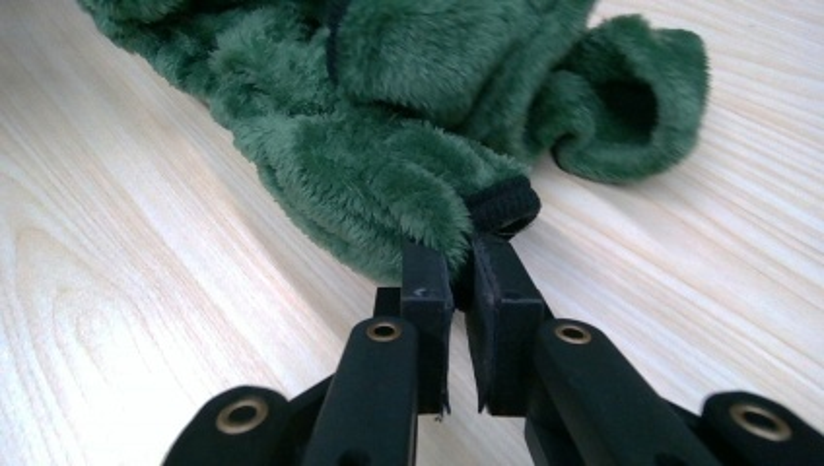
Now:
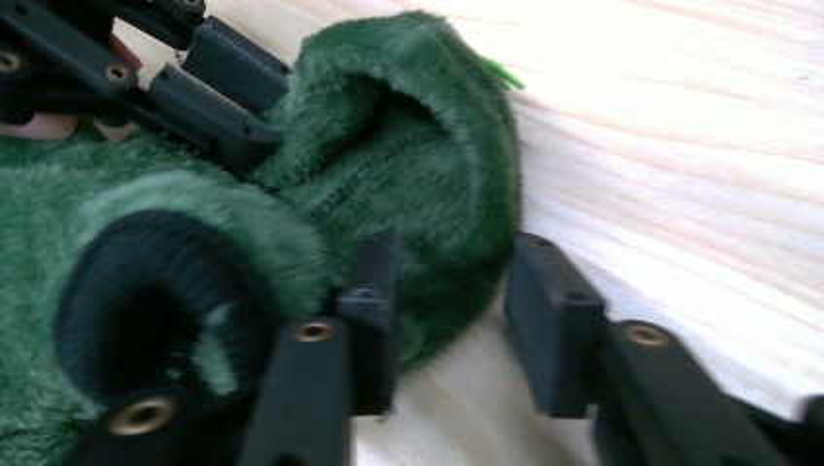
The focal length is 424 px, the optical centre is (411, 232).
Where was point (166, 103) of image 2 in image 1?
moved
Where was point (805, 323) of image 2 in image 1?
[746, 128]
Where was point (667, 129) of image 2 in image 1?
hidden
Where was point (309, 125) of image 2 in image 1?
out of view
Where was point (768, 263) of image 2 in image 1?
[729, 102]
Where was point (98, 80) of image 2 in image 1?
moved
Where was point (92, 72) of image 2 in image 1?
moved
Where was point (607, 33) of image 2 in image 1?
out of view
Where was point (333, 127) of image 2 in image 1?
out of view
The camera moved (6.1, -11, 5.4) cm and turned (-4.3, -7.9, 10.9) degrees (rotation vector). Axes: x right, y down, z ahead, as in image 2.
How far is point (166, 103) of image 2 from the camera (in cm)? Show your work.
Same point in image 1: it moved, so can't triangulate
Depth by eye ≈ 12.7 cm
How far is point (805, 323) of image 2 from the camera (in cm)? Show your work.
Same point in image 1: (746, 128)
Lens distortion: small
Without the rotation = (746, 128) rotated by (4.3, 7.9, -10.9) degrees = (831, -1)
Parallax in y = -1 − 323 = -324 px
Pixels from centre = -1 − 232 = -233 px
Depth = (focal length × move down − pixels from centre × move ahead) ÷ parallax = (424 × (-11) − (-233) × 5.4) ÷ (-324) = (-4664 − (-1258.2)) ÷ (-324) = -3405.8 ÷ (-324) = 10.5 cm
